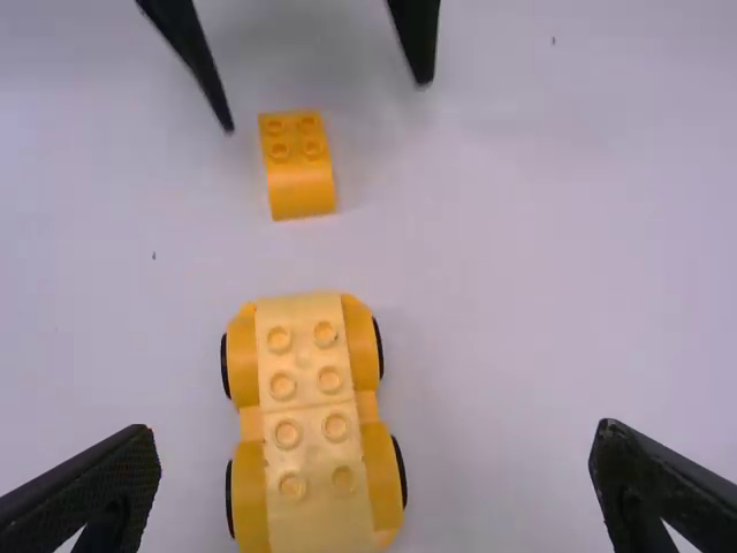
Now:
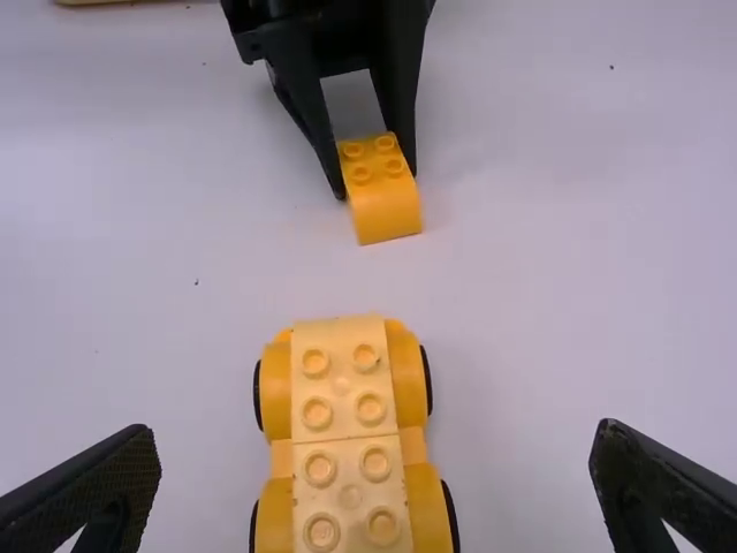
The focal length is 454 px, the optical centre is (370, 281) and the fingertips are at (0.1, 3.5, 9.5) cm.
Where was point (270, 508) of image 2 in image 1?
[243, 468]
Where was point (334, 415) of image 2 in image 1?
[298, 386]
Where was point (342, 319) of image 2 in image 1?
[301, 298]
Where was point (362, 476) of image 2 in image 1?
[325, 438]
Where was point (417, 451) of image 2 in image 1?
[370, 412]
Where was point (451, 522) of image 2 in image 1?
[400, 471]
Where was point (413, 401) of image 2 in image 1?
[367, 370]
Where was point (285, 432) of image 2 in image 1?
[252, 401]
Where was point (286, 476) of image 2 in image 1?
[255, 439]
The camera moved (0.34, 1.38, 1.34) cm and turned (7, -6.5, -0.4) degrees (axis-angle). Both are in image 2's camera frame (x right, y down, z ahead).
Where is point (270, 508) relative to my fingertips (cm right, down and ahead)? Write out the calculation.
In image 1: (243, 468)
Lens distortion: small
Corrected for the turn = (243, 468) rotated by (-7, 6.5, 0.4) degrees = (290, 530)
Shift in y = 530 − 508 = 22 px
Pixels from centre = 530 − 281 = 249 px
Depth = (focal length × move down − pixels from centre × move ahead) ÷ shift = (454 × 1.38 − 249 × 1.34) ÷ 22 = (626.52 − 333.66) ÷ 22 = 292.86 ÷ 22 = 13.3 cm
Right of the camera = (x − centre x) × depth ÷ focal length = (270 − 370) × 13.3 ÷ 454 = -2.9 cm
Down from the camera = (y − centre y) × depth ÷ focal length = (508 − 281) × 13.3 ÷ 454 = 6.7 cm
From the fingertips = (right, down, depth) − fingertips = (-2.9, 6.7, 13.3) − (0.1, 3.5, 9.5) = (-3.0, 3.2, 3.8) cm
Between the fingers? no
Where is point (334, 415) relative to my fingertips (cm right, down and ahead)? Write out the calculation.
In image 1: (298, 386)
Lens distortion: small
Corrected for the turn = (298, 386) rotated by (-7, 6.5, 0.4) degrees = (348, 445)
Shift in y = 445 − 415 = 30 px
Pixels from centre = 445 − 281 = 164 px
Depth = (focal length × move down − pixels from centre × move ahead) ÷ shift = (454 × 1.38 − 164 × 1.34) ÷ 30 = (626.52 − 219.76) ÷ 30 = 406.76 ÷ 30 = 13.6 cm
Right of the camera = (x − centre x) × depth ÷ focal length = (334 − 370) × 13.6 ÷ 454 = -1.1 cm
Down from the camera = (y − centre y) × depth ÷ focal length = (415 − 281) × 13.6 ÷ 454 = 4.0 cm
From the fingertips = (right, down, depth) − fingertips = (-1.1, 4.0, 13.6) − (0.1, 3.5, 9.5) = (-1.2, 0.5, 4.1) cm
Between the fingers? no
